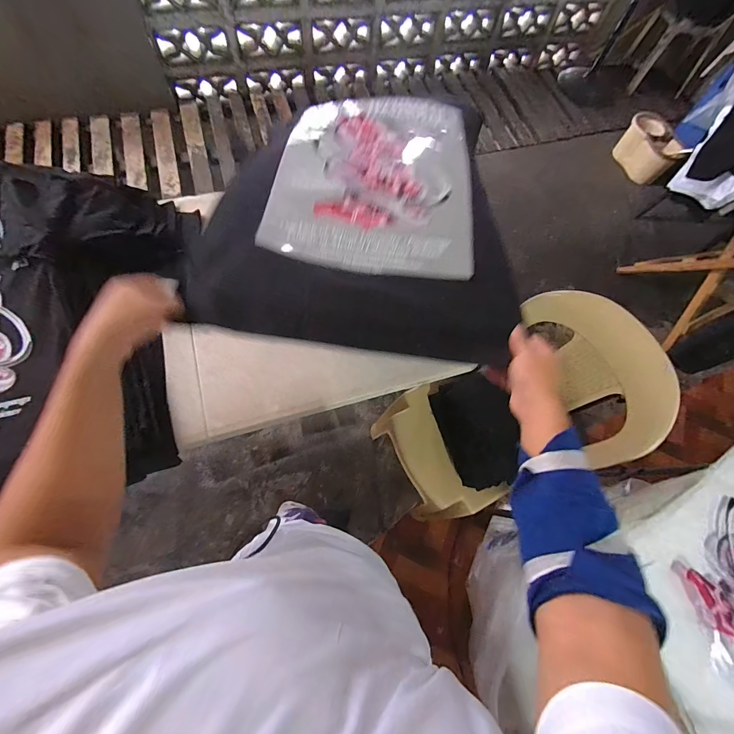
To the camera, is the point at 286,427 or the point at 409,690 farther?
the point at 286,427

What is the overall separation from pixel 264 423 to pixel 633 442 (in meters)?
0.849

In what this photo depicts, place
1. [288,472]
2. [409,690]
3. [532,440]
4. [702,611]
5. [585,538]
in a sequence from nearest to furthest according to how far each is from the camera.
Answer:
[409,690] → [585,538] → [532,440] → [702,611] → [288,472]

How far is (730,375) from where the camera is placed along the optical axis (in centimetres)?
182.7

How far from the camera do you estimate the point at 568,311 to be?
0.856m

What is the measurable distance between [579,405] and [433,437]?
0.406 metres

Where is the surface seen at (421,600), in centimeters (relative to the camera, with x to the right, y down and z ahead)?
(21.6, 92.8, 134.7)

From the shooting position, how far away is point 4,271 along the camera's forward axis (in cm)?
67.9

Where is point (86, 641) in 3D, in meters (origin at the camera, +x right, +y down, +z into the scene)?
(-0.151, 0.148, 0.183)

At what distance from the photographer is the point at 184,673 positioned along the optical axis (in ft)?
0.579

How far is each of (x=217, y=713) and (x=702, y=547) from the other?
932 mm

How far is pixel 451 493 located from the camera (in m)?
0.987

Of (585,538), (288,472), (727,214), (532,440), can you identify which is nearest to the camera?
(585,538)

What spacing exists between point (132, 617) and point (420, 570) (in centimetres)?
141.2

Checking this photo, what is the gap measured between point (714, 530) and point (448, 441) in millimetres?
581

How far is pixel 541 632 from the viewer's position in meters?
0.301

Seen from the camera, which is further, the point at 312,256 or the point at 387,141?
the point at 387,141

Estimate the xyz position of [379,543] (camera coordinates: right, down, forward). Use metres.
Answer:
(0.052, 0.722, 1.388)

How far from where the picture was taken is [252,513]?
4.483 ft

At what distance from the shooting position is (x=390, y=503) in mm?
1418

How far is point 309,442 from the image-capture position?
1.490 meters

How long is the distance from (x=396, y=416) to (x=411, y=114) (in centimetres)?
77.7

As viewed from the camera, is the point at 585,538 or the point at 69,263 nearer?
the point at 585,538
